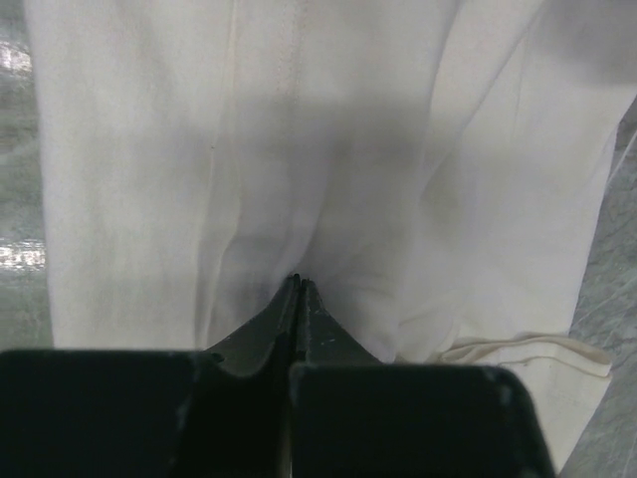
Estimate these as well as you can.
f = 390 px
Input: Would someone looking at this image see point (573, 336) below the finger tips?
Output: Yep
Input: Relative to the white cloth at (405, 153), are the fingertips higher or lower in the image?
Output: Lower
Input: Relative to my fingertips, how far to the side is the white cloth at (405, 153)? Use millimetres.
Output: 39 right
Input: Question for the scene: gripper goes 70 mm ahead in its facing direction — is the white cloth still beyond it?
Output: Nope
